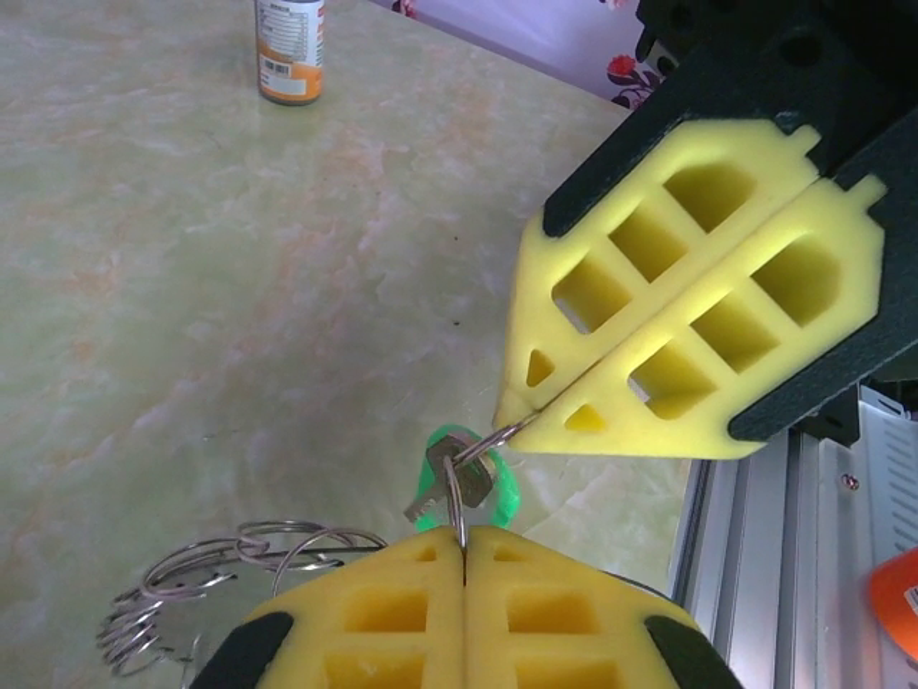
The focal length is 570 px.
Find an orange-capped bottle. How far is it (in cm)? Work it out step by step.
Position in the image: (289, 25)
Endpoints: (257, 52), (322, 52)
Size in the image = 322 - 257 = 65 px
Actual size ≈ 5.2 cm
Distance = focal length · actual size / size in the image = 570 · 5.2 / 65 = 45.6 cm
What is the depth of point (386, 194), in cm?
42.9
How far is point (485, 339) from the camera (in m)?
0.35
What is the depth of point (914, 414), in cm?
39.0
